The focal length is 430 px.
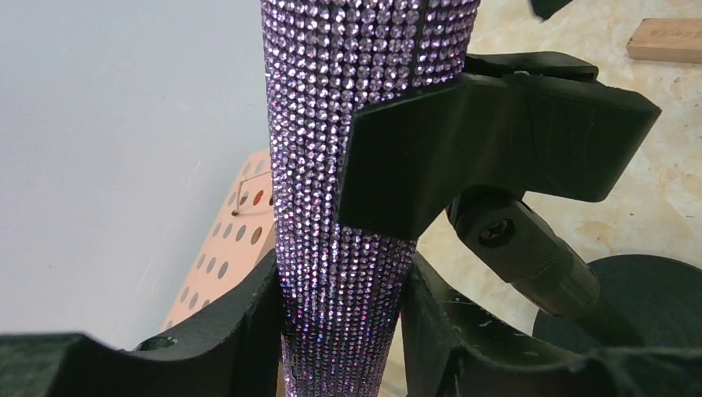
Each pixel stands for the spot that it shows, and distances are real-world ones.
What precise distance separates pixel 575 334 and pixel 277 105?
0.244 metres

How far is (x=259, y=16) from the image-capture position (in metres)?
0.628

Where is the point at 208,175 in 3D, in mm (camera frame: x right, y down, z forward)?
(-194, -31, 585)

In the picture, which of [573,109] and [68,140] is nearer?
[573,109]

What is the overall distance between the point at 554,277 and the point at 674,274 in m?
0.143

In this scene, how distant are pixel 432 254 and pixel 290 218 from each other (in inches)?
11.11

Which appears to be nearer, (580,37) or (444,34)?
(444,34)

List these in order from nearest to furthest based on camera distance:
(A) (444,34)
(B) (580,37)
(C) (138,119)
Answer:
(A) (444,34) → (B) (580,37) → (C) (138,119)

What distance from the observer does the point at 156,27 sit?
0.535 metres

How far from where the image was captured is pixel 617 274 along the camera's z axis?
0.819 feet

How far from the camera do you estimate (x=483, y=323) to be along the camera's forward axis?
0.083m

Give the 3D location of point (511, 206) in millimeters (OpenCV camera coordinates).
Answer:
(43, 2, 116)

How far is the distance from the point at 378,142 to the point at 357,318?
0.051 metres

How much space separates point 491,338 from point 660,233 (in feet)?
0.795

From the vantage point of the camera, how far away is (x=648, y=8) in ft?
1.094

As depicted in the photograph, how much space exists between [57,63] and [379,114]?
52.8cm

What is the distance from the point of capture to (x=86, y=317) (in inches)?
19.35

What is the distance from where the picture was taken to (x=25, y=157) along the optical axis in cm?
45.2

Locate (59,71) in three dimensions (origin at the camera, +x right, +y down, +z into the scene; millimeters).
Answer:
(-322, -140, 470)

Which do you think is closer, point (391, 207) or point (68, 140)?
point (391, 207)

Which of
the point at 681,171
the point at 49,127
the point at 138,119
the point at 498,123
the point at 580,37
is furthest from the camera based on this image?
the point at 138,119

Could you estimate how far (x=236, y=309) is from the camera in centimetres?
9.2

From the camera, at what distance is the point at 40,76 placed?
1.503 ft
